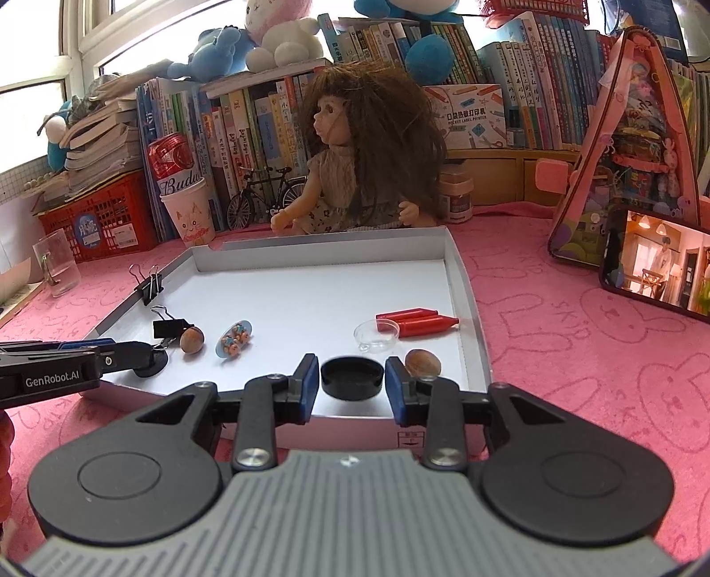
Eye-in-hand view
**What's the z-distance of the point at (315, 424) from the camera? In centimeters, please. Roughly is fine.**
Maybe 14 cm.

**What's the depth to the point at (341, 22)? In centimeters, please. Roughly is fine.**
Around 41 cm.

**What's the as-the-crow-flies distance from the white tray located at (458, 268) to the black cap located at (352, 378)? In centimeters, please. Roughly is fine.**
Looks like 14 cm.

**What is the distance between the camera and the black cap located at (352, 378)? In centimeters, please. Roughly is fine.**
Looks like 15 cm.

**the white tray located at (458, 268) further than 50 cm from cam
Answer yes or no.**
no

